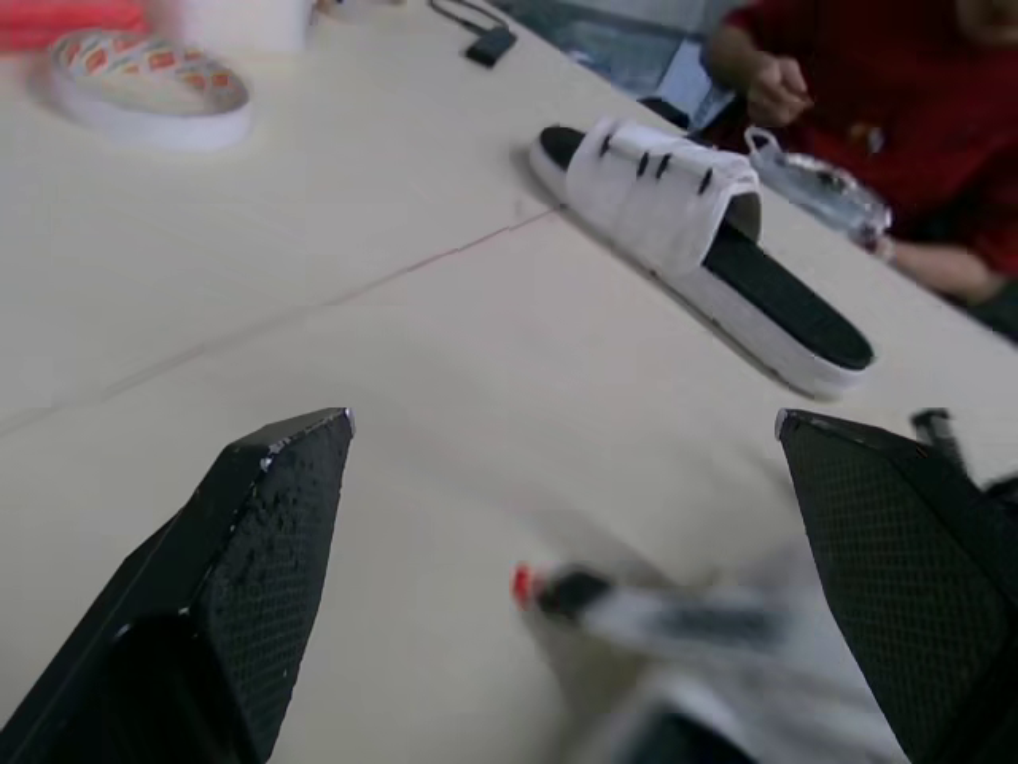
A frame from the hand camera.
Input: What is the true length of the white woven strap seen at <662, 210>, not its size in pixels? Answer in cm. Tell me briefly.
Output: Probably 13.2 centimetres.
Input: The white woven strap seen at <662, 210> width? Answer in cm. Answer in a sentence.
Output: I'd estimate 7.7 centimetres.
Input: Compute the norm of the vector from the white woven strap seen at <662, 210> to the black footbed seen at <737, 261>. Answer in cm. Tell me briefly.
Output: About 5.6 centimetres, straight-line.
